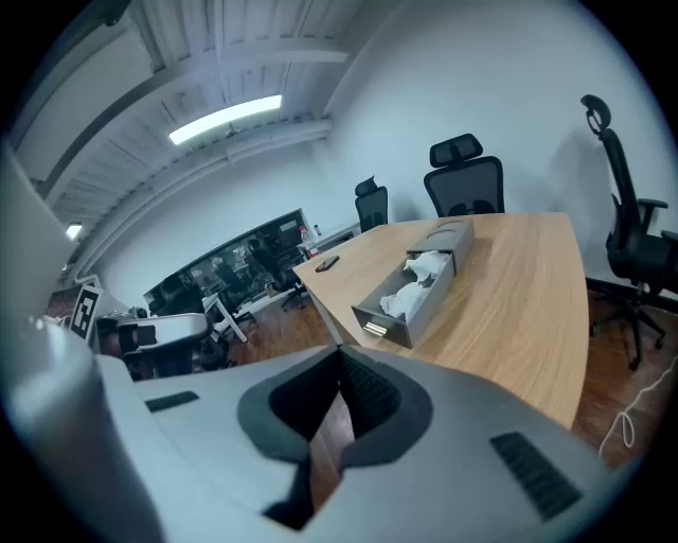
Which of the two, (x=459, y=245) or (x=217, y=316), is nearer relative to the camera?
(x=459, y=245)

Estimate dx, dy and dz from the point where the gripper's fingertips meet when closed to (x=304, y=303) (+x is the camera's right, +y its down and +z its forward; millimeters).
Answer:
(-534, 513, 2349)

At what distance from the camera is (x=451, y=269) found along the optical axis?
0.958 ft

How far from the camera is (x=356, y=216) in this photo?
288.7cm

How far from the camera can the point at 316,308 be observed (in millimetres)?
2206

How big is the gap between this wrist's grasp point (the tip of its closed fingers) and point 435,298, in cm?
22.3

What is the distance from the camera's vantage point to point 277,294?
9.879 feet

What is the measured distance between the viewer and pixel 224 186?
8.034 ft

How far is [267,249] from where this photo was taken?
2.134 m

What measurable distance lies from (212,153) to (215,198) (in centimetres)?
99.3

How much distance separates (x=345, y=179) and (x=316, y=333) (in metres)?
2.497

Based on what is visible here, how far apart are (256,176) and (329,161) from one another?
55.83 inches

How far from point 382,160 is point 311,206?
1.681 m

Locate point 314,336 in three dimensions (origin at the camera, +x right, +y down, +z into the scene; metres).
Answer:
(-0.268, 0.746, 1.642)

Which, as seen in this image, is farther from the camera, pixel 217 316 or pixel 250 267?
pixel 250 267

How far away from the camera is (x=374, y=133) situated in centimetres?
163.8

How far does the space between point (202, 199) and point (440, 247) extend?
3.710 meters

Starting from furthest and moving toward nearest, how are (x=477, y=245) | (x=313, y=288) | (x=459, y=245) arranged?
(x=313, y=288)
(x=477, y=245)
(x=459, y=245)

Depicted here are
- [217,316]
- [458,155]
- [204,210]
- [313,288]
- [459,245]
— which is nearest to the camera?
[459,245]

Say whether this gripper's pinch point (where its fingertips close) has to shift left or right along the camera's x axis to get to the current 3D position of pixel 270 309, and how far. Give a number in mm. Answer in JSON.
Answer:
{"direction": "left", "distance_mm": 1251}

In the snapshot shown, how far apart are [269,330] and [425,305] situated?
2329mm

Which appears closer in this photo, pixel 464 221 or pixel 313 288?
pixel 464 221

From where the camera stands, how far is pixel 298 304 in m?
2.503

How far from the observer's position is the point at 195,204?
2335 mm

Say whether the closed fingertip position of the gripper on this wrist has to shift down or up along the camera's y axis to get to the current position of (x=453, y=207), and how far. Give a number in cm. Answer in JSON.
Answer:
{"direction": "up", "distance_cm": 45.9}

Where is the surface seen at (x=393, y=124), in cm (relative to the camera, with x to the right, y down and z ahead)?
(60.8, -159.3, 136.5)

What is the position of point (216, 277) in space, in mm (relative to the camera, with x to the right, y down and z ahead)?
(-2482, 189, 2780)
